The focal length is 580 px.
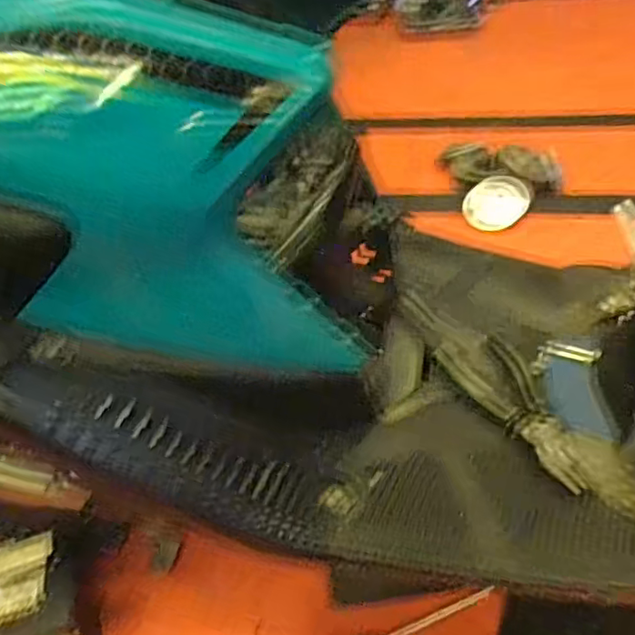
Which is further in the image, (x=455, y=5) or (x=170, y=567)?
(x=455, y=5)

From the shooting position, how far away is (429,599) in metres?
0.663

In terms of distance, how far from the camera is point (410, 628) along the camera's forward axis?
650 millimetres

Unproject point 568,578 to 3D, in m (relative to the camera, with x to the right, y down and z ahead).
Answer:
(0.192, 0.200, 0.446)

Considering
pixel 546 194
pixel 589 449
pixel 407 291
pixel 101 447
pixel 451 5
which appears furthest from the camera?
pixel 451 5

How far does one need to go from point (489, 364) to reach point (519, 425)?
3.05 inches

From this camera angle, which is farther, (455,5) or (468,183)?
(455,5)

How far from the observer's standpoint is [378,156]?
194.8 cm

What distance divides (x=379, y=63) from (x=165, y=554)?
178.6 centimetres

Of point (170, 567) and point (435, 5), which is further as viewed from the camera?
point (435, 5)

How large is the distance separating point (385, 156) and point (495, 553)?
65.33 inches

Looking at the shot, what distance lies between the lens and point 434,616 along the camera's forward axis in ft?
2.163

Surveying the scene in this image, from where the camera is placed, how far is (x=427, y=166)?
6.428 feet

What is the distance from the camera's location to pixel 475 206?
4.167 feet

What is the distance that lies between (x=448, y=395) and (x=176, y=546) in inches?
16.03

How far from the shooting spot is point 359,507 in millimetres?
452

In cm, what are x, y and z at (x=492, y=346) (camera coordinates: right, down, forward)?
(17.8, 2.9, 59.1)

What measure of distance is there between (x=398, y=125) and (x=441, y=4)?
32.45 inches

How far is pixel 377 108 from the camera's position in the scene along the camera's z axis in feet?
6.398

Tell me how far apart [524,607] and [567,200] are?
3.125 feet

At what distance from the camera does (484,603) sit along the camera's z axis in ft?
2.155

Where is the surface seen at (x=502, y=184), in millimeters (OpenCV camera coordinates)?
(396, -285, 1243)

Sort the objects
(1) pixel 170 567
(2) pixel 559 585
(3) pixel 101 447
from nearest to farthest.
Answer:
(3) pixel 101 447 < (2) pixel 559 585 < (1) pixel 170 567
